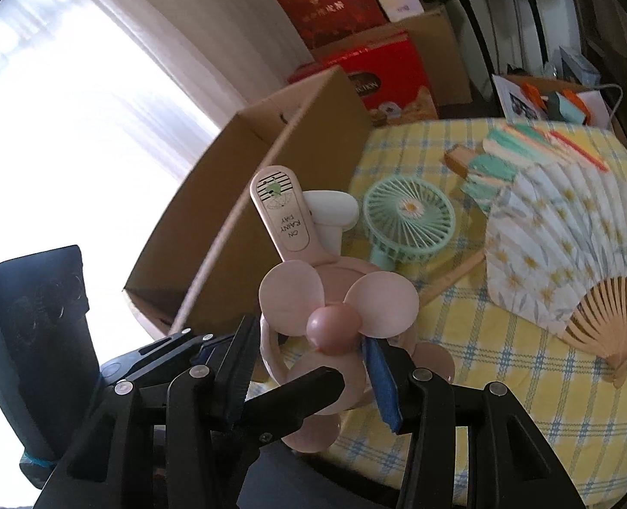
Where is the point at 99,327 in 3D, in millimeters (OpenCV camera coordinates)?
(-424, 147, 383)

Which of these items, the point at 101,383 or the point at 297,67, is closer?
the point at 101,383

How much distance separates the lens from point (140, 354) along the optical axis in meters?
0.134

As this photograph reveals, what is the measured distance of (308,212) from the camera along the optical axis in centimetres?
15.5

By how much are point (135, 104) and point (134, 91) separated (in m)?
0.030

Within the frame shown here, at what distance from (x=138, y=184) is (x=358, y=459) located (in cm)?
54.1

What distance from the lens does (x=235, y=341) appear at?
3.72 inches

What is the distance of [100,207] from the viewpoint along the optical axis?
1.216ft

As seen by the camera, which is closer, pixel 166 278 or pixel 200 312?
pixel 200 312

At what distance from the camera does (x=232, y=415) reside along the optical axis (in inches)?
2.67

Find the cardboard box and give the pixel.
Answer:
(247, 174)

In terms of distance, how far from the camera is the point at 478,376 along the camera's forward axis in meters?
0.149

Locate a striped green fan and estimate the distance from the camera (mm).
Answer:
(510, 153), 196 mm

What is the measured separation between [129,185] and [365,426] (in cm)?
52.9

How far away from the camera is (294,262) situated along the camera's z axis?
12.3 cm

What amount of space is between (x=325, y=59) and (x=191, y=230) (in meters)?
0.509

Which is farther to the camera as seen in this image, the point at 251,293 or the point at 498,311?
the point at 251,293

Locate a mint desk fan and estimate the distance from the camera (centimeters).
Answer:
(408,215), 20.8 centimeters

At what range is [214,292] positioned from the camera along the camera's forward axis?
192mm

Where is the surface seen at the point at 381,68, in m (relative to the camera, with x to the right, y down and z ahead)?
(0.151, -0.409, 0.466)

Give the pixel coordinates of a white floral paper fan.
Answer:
[574,243]
